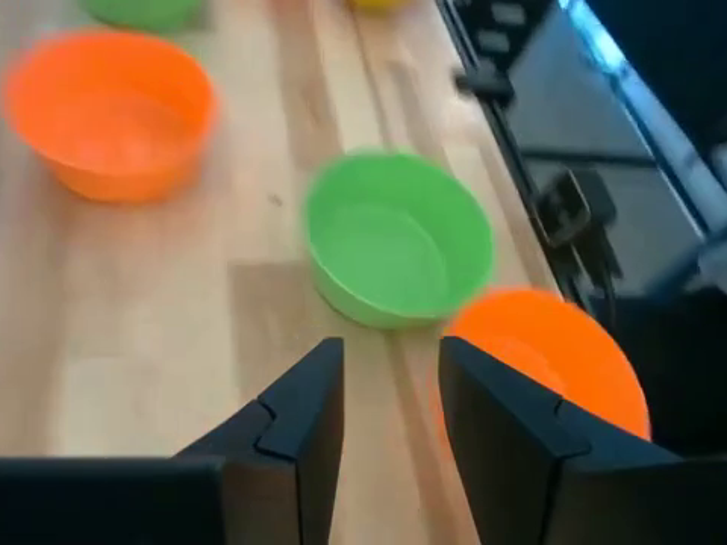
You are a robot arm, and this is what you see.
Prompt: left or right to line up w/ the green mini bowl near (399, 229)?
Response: Right.

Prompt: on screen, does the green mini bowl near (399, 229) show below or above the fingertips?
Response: Above.

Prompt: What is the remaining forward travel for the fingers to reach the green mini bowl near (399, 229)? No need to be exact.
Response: Approximately 10 in.

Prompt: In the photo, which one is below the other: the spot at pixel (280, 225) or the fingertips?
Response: The fingertips.

